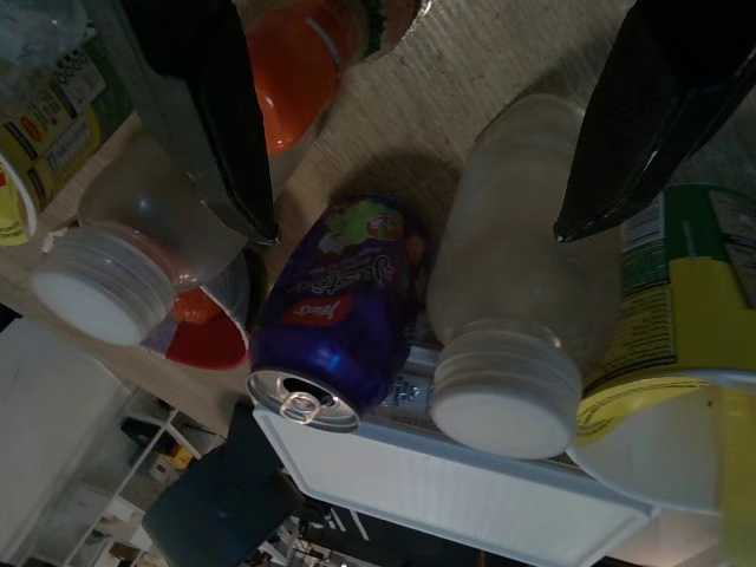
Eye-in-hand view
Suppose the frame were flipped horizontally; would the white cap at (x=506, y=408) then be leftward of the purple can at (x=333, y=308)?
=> Yes.
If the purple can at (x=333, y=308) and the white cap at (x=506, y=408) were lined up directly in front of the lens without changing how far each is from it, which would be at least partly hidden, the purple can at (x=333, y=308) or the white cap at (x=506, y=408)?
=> The purple can.
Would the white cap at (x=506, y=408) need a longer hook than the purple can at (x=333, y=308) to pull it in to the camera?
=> No.
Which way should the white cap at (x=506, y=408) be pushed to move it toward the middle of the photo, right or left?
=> Left.
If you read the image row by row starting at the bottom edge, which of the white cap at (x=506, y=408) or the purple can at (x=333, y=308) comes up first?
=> The white cap.
